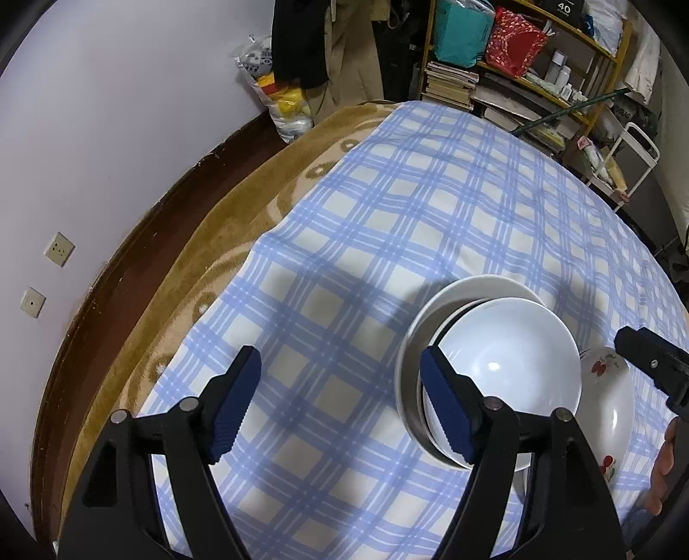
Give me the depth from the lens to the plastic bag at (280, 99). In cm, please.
About 79.9 centimeters
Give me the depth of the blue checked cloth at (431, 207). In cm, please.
About 27.0 centimeters
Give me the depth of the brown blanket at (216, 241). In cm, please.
About 36.5 centimeters
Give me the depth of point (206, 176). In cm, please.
About 88.7 centimeters
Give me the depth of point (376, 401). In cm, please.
About 18.8 centimeters
